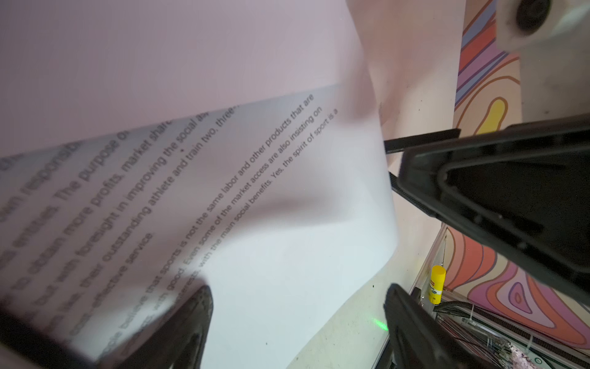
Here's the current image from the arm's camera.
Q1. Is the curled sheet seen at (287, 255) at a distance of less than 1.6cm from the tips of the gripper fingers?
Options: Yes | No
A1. No

